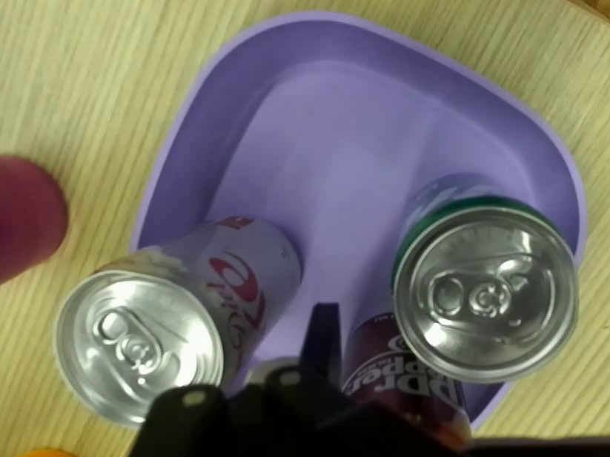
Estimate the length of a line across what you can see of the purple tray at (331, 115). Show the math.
Real size ≈ 18.0 cm
Opposite edges: (132, 239), (525, 106)
Size in the image = √((525 - 132)² + (239 - 106)²) = 415 px
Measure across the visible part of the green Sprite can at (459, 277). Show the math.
Real size ≈ 5.3 cm
Opposite edges: (393, 275), (577, 281)
Size in the image = √((577 - 393)² + (281 - 275)²) = 184 px
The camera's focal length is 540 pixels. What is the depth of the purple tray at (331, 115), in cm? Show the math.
Distance from the camera = focal length × real size / size in the image = 540 × 18.0 / 415 = 23.4 cm
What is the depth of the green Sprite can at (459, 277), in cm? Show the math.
Distance from the camera = focal length × real size / size in the image = 540 × 5.3 / 184 = 15.6 cm
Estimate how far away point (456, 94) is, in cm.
24.9
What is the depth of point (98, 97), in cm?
26.1
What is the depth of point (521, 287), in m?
0.159
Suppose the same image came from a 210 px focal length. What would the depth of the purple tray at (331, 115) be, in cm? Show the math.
Distance from the camera = focal length × real size / size in the image = 210 × 18.0 / 415 = 9.1 cm
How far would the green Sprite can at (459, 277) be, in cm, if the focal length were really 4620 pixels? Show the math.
Distance from the camera = focal length × real size / size in the image = 4620 × 5.3 / 184 = 133.1 cm
